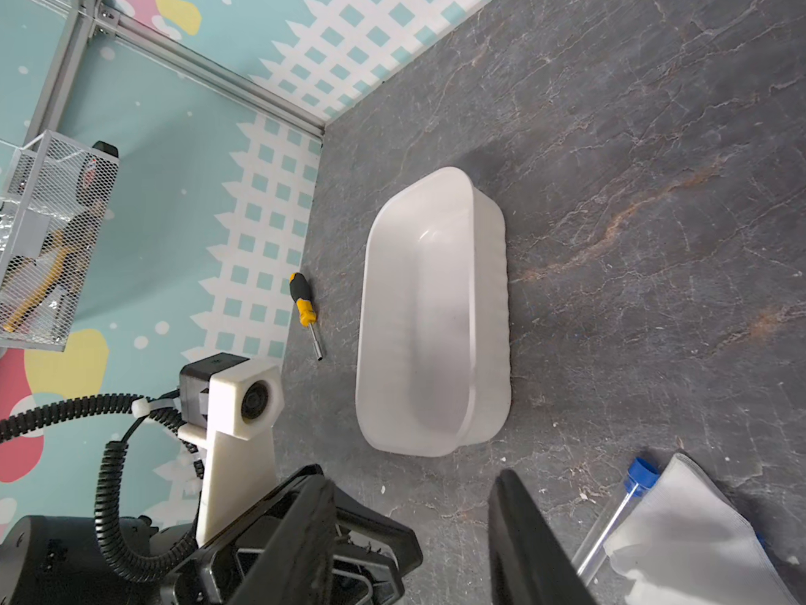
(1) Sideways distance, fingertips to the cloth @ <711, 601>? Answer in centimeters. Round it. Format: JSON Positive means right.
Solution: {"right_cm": 17}
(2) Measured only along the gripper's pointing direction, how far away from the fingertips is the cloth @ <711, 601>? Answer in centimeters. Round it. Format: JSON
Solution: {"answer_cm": 7}
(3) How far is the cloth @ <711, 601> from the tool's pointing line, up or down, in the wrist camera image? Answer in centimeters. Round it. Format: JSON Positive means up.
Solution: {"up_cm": -17}
